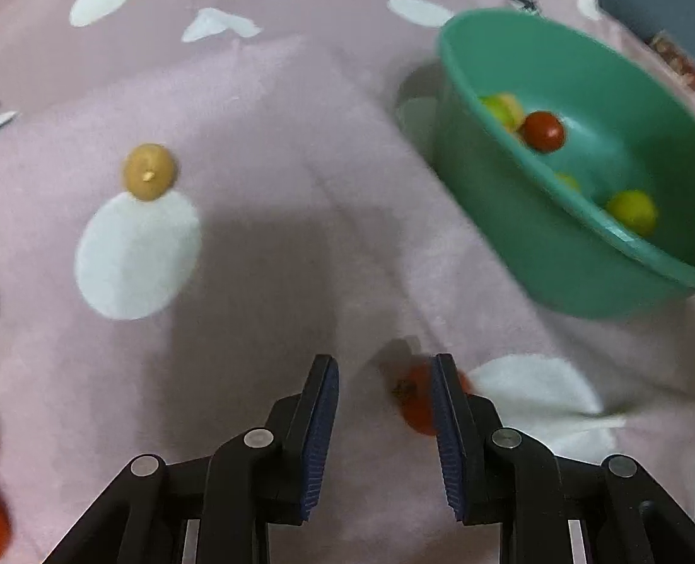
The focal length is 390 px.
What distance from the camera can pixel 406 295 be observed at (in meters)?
0.15

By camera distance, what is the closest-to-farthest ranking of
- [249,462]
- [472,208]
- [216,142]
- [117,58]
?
[249,462] < [472,208] < [216,142] < [117,58]

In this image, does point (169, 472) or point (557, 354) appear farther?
point (557, 354)

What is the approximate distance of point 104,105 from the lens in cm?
17.0

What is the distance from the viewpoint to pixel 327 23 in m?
0.27

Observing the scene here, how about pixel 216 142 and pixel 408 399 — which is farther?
pixel 216 142

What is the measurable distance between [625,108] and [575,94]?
4.1 centimetres

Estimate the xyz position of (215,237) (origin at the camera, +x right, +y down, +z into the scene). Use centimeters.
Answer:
(-6.0, -1.9, 16.8)

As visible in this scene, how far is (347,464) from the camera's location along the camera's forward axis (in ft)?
0.43

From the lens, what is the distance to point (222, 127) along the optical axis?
19.0 cm

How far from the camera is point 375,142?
0.556 feet

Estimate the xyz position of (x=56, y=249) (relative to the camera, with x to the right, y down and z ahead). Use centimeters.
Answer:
(-14.8, -1.4, 15.5)

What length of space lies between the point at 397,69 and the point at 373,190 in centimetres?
14.4

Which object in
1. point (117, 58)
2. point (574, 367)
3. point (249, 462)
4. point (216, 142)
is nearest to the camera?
point (249, 462)

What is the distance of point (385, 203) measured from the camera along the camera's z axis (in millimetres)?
160

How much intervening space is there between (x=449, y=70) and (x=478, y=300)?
0.300ft

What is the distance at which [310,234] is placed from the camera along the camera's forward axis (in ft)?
0.54

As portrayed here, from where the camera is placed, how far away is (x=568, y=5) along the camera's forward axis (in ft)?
1.31

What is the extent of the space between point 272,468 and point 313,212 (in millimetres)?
115

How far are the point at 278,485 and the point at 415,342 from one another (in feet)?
0.28

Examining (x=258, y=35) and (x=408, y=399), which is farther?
(x=258, y=35)

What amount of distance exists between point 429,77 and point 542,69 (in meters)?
0.08

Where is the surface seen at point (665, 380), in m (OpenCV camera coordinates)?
(0.173, 0.058, 0.156)
